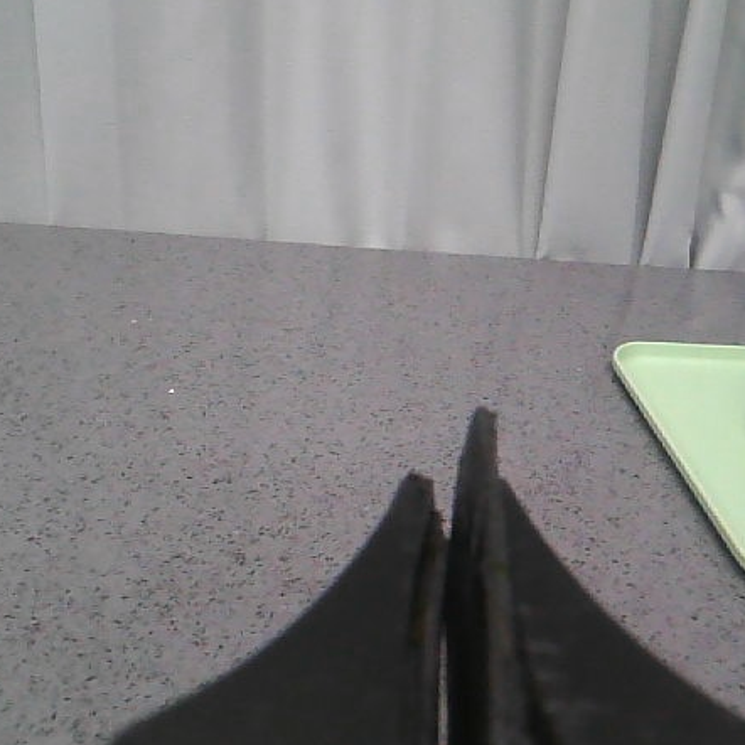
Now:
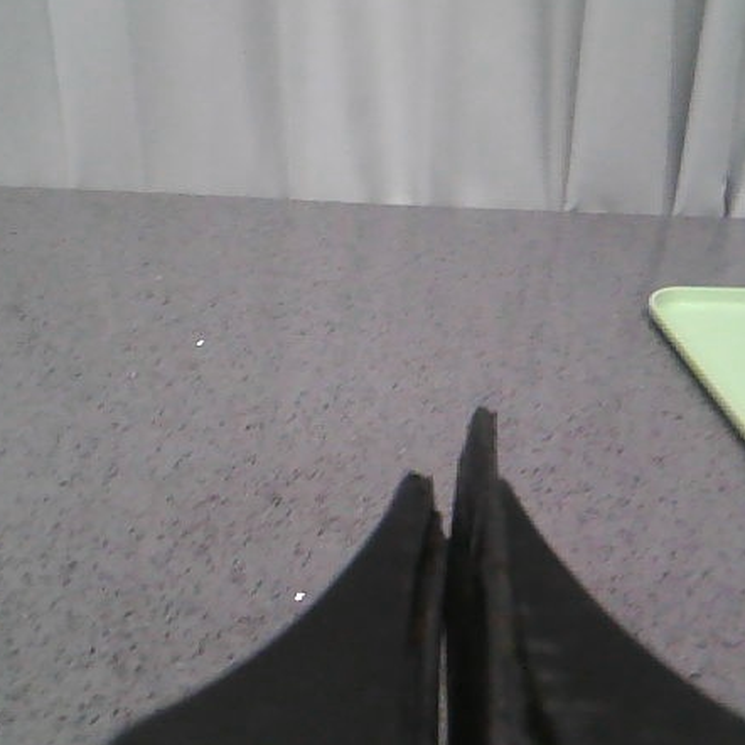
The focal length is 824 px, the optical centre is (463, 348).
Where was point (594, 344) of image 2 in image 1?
[557, 399]
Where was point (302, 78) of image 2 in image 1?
[282, 124]
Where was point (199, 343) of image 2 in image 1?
[171, 390]
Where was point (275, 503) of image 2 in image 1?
[240, 562]
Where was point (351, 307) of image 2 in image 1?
[322, 356]
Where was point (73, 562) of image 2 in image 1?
[37, 622]
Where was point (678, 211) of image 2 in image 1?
[645, 262]
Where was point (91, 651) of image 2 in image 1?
[53, 716]
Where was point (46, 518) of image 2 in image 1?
[13, 575]
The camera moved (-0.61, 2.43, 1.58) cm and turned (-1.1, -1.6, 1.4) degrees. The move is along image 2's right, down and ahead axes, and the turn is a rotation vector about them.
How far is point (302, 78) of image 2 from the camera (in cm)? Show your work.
Match in image 1: (282, 124)
Lens distortion: small
Without the rotation = (282, 124) rotated by (1.1, 1.6, -1.4) degrees = (299, 112)
Shift in y = 112 − 78 = 34 px
Pixels from centre = 112 − 348 = -236 px
Depth = (focal length × move down − pixels from centre × move ahead) / shift = (824 × 2.43 − (-236) × 1.58) / 34 = (2002.32 − (-372.88)) / 34 = 2375.2 / 34 = 69.9 cm
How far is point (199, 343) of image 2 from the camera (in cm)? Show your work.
Match in image 1: (171, 390)
Lens distortion: small
Without the rotation = (171, 390) rotated by (1.1, 1.6, -1.4) degrees = (198, 381)
Shift in y = 381 − 343 = 38 px
Pixels from centre = 381 − 348 = 33 px
Depth = (focal length × move down − pixels from centre × move ahead) / shift = (824 × 2.43 − 33 × 1.58) / 38 = (2002.32 − 52.14) / 38 = 1950.18 / 38 = 51.3 cm
